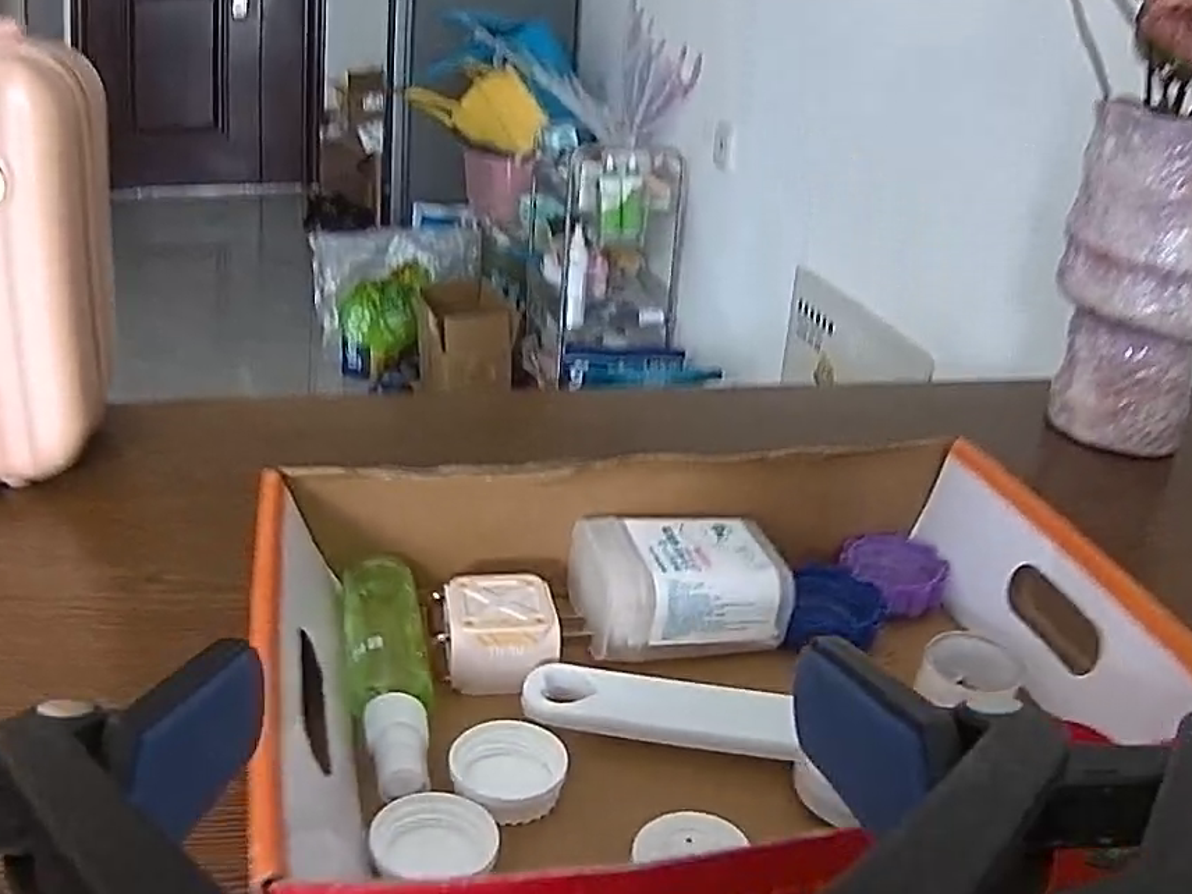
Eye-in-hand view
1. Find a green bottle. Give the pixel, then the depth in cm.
column 385, row 617, 39.6 cm
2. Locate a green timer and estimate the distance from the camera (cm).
not visible
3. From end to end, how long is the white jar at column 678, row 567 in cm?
9.2
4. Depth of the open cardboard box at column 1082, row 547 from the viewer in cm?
38.5
